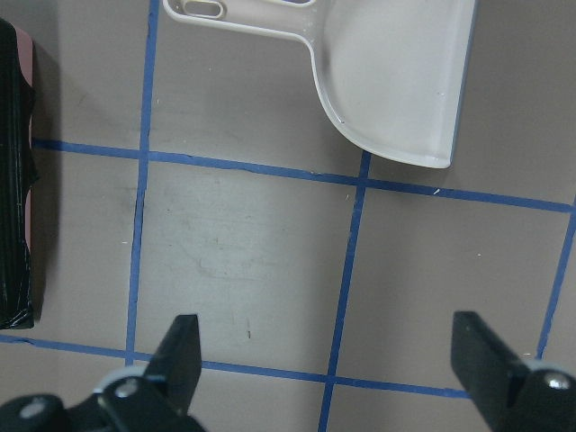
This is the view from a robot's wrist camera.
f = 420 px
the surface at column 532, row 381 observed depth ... 9.8 cm
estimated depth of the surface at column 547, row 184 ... 45.5 cm
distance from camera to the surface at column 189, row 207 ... 46.3 cm
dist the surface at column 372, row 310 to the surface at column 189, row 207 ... 23.7 cm
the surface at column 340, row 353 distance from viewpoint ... 49.1 cm
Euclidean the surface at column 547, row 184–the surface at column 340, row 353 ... 29.6 cm
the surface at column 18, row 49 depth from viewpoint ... 41.4 cm
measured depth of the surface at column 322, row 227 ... 46.6 cm
